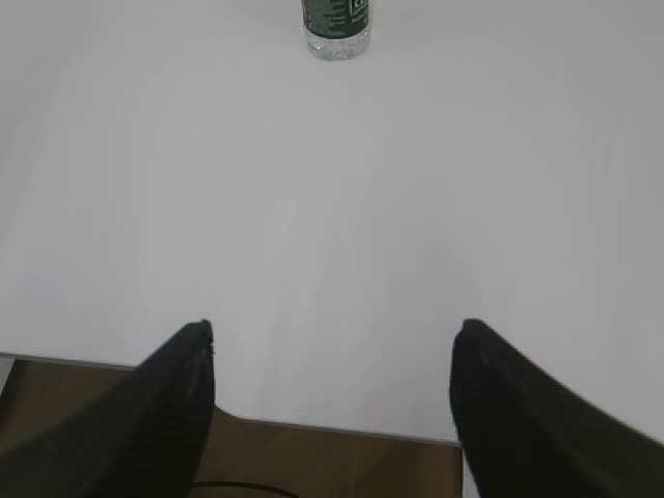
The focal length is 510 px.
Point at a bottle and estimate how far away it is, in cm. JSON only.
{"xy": [337, 31], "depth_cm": 43.4}
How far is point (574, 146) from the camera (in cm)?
40.4
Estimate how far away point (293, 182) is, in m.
0.404
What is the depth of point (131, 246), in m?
0.384
